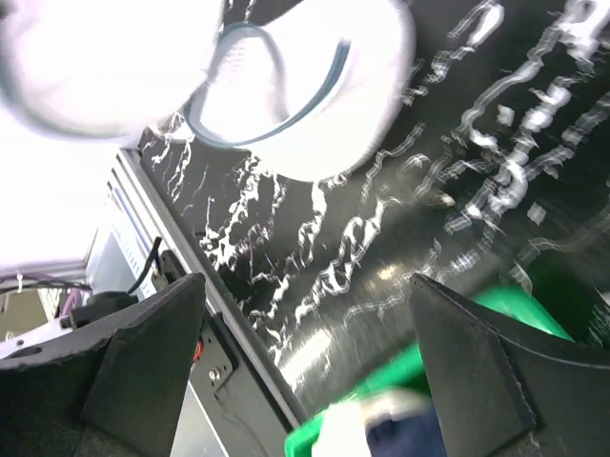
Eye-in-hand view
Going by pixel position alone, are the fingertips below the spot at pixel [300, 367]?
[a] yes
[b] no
[b]
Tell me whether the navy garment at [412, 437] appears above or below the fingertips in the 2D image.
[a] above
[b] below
[b]
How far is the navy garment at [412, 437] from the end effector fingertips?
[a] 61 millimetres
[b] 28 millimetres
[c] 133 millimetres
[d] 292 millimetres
[c]
